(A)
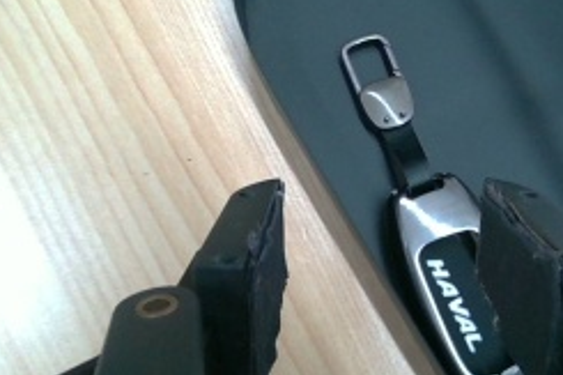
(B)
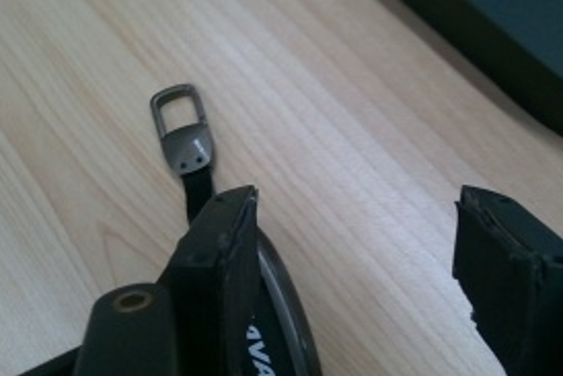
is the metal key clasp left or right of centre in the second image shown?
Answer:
left
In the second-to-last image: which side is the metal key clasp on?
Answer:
right
